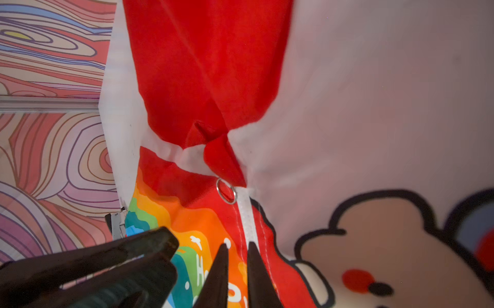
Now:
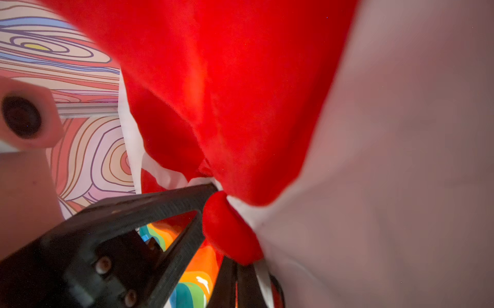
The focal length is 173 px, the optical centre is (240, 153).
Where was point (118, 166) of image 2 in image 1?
[97, 163]
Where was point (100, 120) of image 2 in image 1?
[77, 116]
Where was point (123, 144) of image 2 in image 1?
[102, 141]
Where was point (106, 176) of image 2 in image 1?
[83, 173]
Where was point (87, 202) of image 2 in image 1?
[62, 201]
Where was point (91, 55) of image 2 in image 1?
[75, 47]
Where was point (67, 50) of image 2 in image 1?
[50, 41]
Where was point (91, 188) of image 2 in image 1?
[67, 186]
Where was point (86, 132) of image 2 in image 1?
[61, 128]
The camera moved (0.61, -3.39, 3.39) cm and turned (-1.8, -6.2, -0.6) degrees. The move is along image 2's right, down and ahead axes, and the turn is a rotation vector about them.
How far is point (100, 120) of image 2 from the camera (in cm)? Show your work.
In image 1: (77, 116)
Lens distortion: small
Without the rotation = (77, 116) rotated by (1.8, 6.2, 0.6) degrees = (109, 112)
Shift in x = 109 − 100 = 9 px, too small to triangulate
Depth by eye ≈ 61.5 cm
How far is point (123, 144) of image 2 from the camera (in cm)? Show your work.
In image 1: (102, 141)
Lens distortion: small
Without the rotation = (102, 141) rotated by (1.8, 6.2, 0.6) degrees = (130, 135)
Shift in y = 135 − 144 = -9 px, too small to triangulate
Depth by eye ≈ 64.6 cm
